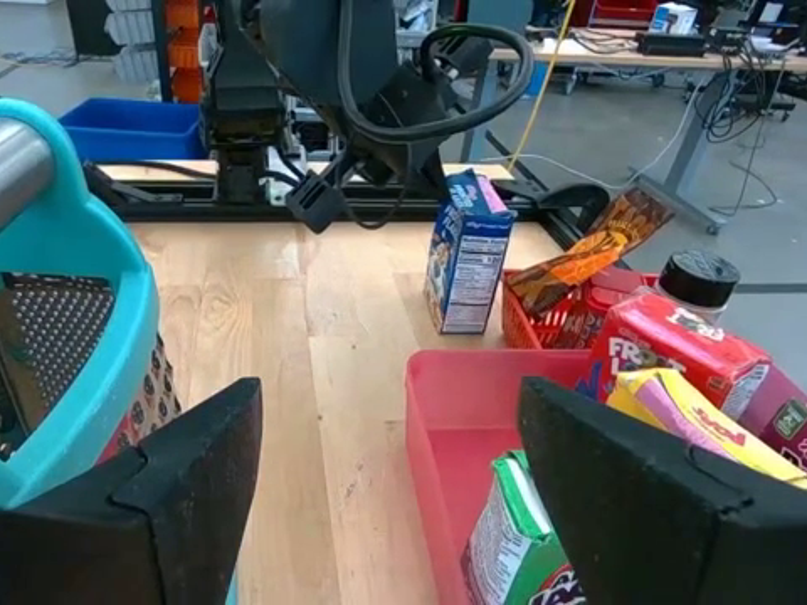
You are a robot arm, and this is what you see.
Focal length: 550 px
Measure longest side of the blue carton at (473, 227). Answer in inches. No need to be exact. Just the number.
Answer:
5
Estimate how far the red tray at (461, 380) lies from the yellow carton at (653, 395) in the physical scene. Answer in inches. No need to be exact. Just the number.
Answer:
5
